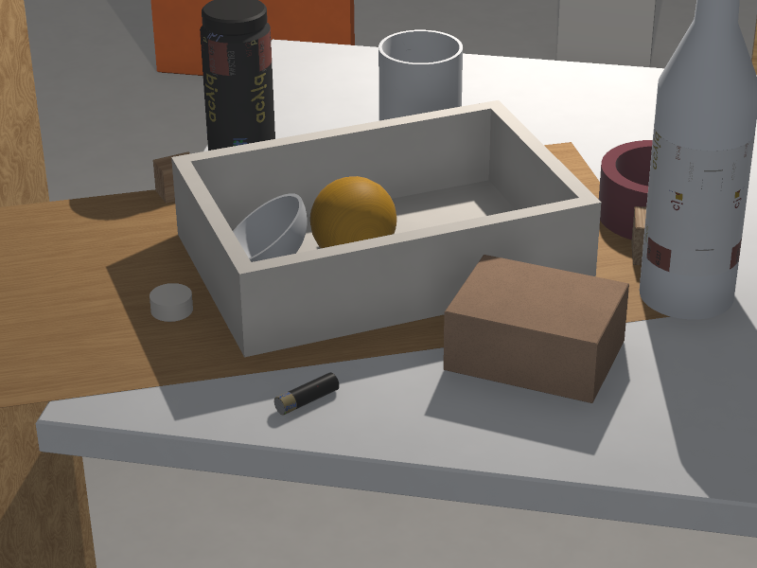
Q1. camera to the jar located at x=237, y=73 longer than camera to the box located at x=536, y=328? Return a boolean.
A1. True

Q2. What's the as-the-crow-flies distance from the cap located at x=171, y=302 to the jar located at x=237, y=73, in feet?
A2. 0.8

Q3. Check which of the surface at x=604, y=300 and the surface at x=467, y=212 is farther from the camera.
A3. surface at x=467, y=212

